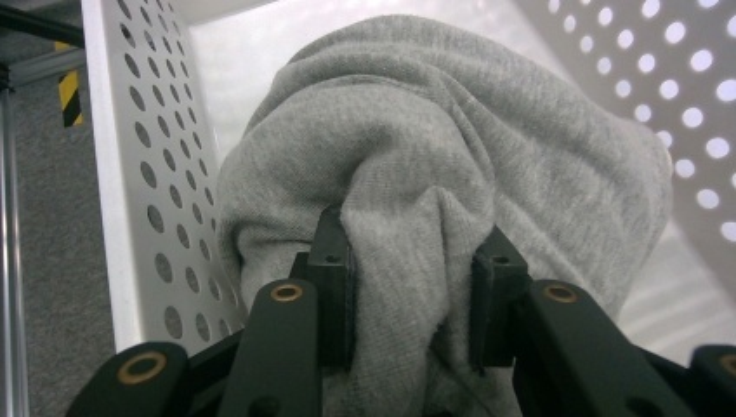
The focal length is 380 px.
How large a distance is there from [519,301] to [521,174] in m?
0.035

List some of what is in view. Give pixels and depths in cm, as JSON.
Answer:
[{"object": "grey cloth", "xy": [452, 165], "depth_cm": 8.3}]

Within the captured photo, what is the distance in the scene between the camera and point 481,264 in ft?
0.253

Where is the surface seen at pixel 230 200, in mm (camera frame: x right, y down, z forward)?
(-35, -2, 96)

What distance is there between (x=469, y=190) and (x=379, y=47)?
4.4 cm

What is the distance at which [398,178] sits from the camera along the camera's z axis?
8.3cm

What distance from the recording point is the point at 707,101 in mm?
143

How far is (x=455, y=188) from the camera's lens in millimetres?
84

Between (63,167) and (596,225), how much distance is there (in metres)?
1.249

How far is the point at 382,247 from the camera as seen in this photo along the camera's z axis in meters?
0.079

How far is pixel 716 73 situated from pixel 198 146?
211 millimetres

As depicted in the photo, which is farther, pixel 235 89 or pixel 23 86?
pixel 23 86

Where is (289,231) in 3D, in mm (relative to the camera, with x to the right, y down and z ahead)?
(-20, 6, 95)

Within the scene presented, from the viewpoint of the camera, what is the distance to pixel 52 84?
1087 millimetres

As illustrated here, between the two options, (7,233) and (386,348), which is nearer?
(386,348)

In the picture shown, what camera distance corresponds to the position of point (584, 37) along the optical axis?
7.36 inches

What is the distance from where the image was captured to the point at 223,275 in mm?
136

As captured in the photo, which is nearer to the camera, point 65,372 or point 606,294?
point 606,294
